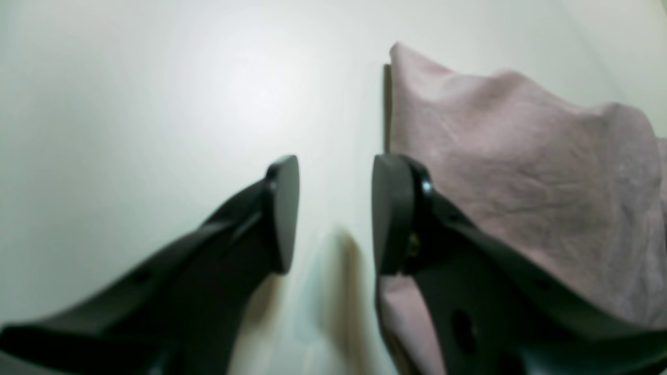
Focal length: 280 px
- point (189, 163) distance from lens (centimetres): 13.0
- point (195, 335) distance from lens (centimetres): 6.2
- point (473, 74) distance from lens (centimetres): 19.8
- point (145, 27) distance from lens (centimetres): 13.7
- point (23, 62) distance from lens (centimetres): 11.7
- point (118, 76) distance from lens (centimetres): 12.8
